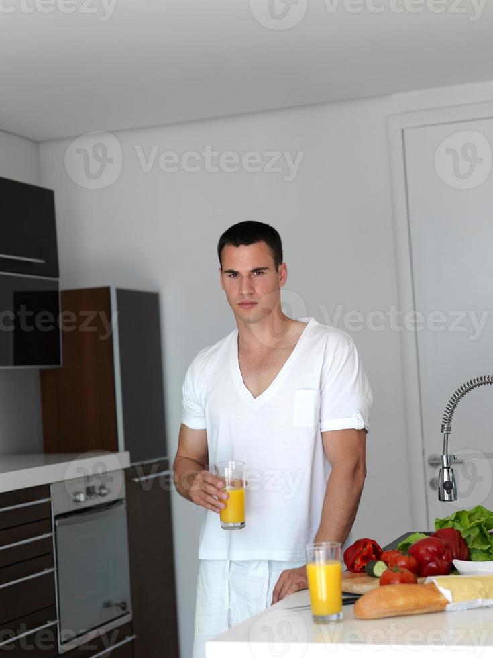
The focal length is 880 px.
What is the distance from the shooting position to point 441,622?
4.70 ft

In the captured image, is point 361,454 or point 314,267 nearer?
point 361,454

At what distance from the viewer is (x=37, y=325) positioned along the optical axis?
146 inches

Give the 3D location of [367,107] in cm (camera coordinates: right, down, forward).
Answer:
(54, -98, 392)

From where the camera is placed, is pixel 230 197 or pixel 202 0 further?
pixel 230 197

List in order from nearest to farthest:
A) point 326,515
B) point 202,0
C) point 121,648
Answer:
point 326,515
point 202,0
point 121,648

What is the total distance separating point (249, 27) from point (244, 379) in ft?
4.37

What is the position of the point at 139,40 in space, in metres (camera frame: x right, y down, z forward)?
(-0.37, -1.00, 3.06)

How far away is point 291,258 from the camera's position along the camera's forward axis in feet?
13.2

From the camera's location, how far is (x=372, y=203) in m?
3.90

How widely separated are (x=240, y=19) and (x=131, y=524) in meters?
2.15

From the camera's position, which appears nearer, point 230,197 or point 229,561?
point 229,561

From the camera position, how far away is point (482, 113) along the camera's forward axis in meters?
3.77

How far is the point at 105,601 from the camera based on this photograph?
12.0 ft

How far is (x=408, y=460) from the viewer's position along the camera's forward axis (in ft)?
12.6

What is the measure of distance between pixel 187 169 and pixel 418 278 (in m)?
1.22

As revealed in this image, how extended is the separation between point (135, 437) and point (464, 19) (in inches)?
85.5

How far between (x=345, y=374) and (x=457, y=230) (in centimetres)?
181

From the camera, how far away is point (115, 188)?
4348 mm

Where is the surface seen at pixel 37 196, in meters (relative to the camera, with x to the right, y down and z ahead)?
(-0.88, -0.56, 3.75)

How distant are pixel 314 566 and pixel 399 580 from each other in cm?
19

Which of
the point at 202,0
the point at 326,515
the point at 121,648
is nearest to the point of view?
the point at 326,515

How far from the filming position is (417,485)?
3.84 metres
